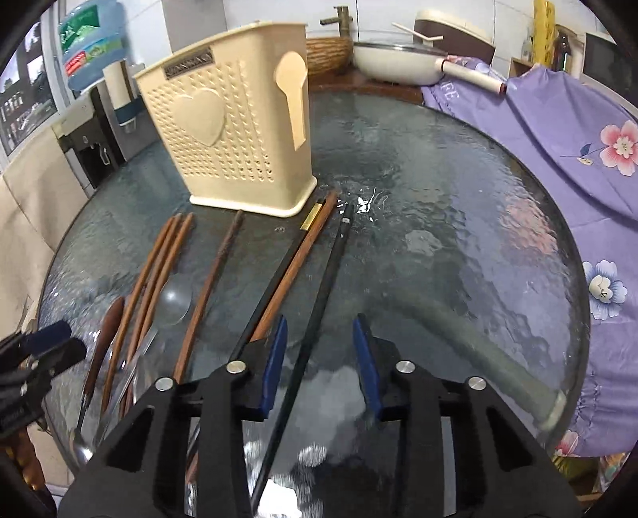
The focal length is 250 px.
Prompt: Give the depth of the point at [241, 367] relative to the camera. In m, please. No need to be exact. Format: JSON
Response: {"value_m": 0.08}

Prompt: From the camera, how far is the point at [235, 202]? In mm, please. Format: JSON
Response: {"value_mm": 220}

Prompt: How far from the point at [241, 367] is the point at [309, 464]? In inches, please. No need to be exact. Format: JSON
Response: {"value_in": 3}

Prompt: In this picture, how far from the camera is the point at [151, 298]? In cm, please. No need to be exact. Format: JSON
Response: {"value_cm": 16}

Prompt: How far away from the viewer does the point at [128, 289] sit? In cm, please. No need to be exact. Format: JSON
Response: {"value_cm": 18}

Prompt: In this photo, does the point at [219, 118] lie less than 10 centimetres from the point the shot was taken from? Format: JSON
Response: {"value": false}

